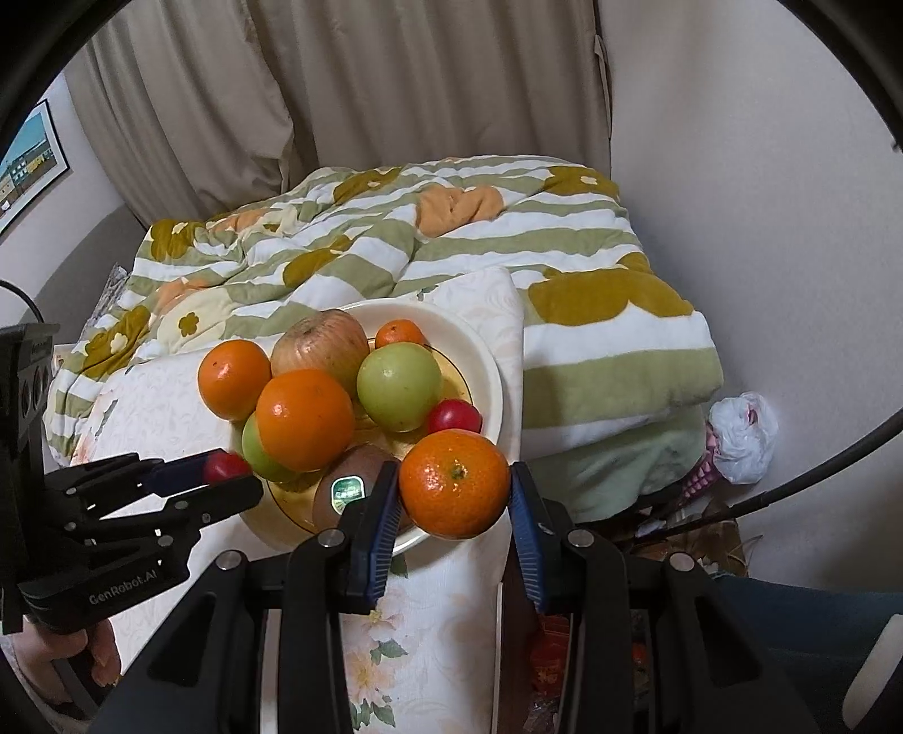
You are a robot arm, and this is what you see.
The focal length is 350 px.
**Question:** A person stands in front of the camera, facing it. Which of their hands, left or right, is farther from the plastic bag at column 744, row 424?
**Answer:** right

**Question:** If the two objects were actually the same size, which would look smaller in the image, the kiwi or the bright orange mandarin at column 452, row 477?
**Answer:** the kiwi

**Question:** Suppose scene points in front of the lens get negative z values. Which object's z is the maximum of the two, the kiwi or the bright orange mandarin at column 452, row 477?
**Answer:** the bright orange mandarin

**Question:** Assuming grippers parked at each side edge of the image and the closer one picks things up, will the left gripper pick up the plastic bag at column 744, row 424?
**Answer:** no

